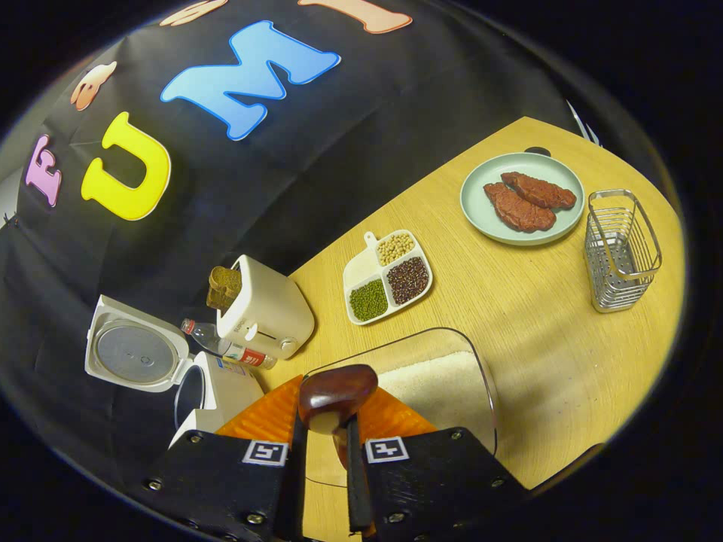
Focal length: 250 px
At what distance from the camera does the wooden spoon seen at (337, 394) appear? 0.082 m.
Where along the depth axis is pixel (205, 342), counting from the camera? 0.364 m.
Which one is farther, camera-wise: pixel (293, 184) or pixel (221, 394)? Pixel (293, 184).
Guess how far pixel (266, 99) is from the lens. 0.371 m.
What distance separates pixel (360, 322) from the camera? 0.385 m.
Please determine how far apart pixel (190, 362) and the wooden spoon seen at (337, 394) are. 0.504 m.
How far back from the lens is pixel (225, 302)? 0.385 m.
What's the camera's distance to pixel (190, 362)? 0.392 m.
